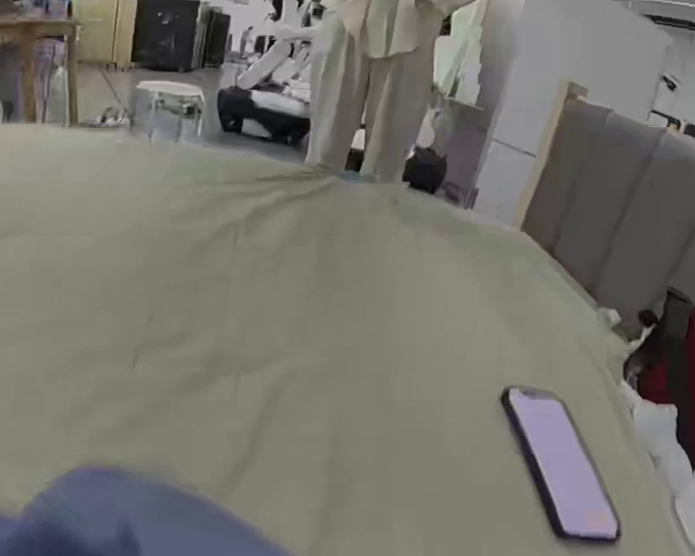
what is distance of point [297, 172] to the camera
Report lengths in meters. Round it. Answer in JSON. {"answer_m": 0.94}
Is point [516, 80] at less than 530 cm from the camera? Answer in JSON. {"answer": true}
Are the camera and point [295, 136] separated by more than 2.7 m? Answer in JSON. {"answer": true}
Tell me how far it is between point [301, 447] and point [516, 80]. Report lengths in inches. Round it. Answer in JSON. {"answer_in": 119}
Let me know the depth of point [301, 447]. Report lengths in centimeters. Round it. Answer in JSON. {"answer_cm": 30}
